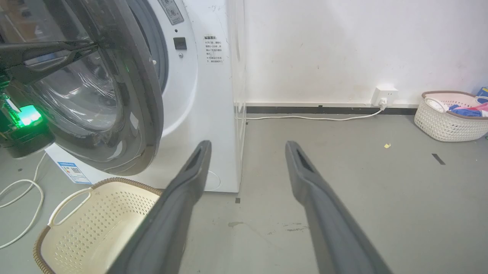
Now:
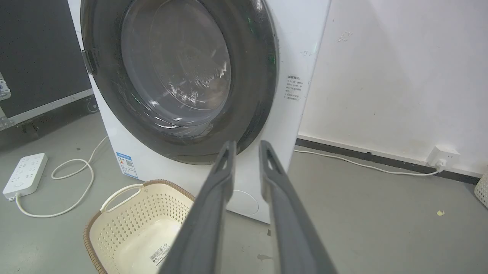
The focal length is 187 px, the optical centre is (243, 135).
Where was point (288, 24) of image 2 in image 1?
out of view
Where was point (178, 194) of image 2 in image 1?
[134, 188]
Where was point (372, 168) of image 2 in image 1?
[325, 119]
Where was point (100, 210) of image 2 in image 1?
[48, 224]
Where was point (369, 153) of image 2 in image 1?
[320, 106]
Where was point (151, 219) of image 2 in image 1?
[114, 220]
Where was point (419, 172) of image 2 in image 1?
[366, 114]
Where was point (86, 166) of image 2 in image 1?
[32, 186]
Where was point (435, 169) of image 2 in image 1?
[379, 108]
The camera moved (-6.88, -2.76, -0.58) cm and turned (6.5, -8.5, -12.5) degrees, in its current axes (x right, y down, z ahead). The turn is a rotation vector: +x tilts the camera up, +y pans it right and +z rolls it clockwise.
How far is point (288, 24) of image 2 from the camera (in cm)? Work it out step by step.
Same point in image 1: out of view, so can't triangulate
Estimated depth ≈ 31.4 cm
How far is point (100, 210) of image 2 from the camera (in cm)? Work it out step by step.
Same point in image 1: (48, 224)
Lens distortion: too large to triangulate
Estimated depth ≈ 45.7 cm
